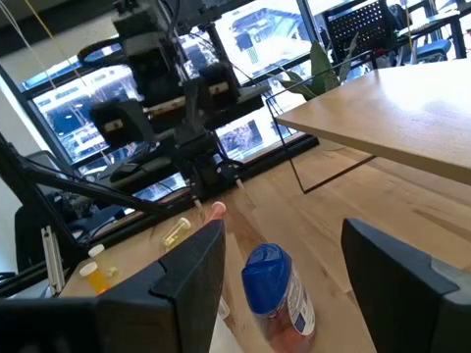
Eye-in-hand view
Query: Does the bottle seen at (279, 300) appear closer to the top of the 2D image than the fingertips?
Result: no
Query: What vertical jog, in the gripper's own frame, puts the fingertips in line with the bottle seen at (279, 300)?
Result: down: 12.8cm
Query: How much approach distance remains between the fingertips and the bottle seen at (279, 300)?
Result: approximately 10.9cm
